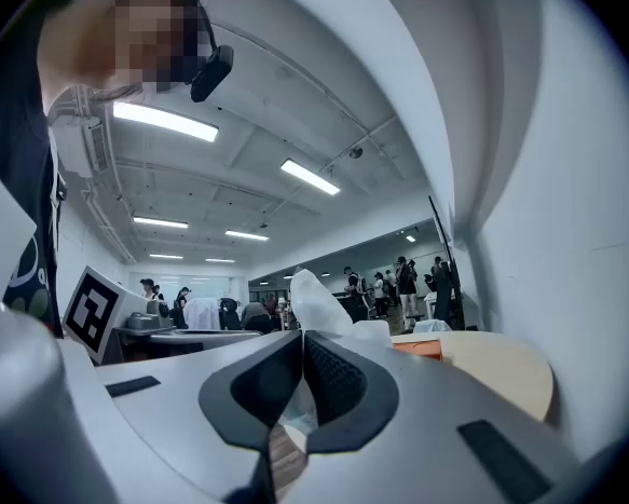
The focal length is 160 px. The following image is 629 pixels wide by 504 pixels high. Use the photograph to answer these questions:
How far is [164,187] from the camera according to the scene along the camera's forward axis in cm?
248.1

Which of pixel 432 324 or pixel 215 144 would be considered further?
pixel 215 144

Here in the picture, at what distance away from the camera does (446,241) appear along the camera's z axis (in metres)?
1.05

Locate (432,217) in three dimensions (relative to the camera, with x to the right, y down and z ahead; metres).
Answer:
(2.256, -0.646, 2.702)

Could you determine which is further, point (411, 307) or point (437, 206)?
point (411, 307)

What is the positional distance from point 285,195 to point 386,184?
234.2 centimetres

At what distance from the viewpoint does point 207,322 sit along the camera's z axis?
51.70 inches

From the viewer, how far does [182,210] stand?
343.4cm

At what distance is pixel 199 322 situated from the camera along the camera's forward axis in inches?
50.56

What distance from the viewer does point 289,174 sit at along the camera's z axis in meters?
2.92

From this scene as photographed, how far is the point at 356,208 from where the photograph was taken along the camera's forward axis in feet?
12.60

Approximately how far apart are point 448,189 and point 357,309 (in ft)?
4.68

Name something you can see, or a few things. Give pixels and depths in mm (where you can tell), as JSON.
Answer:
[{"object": "tissue", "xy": [315, 299]}, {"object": "box", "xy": [418, 349], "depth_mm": 535}]

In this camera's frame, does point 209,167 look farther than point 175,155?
Yes

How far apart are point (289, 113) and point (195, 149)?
1.57 m

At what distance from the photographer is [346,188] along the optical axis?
11.590ft

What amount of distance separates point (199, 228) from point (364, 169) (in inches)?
196.79

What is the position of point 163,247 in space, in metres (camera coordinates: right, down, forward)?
(-5.329, -0.117, 4.460)
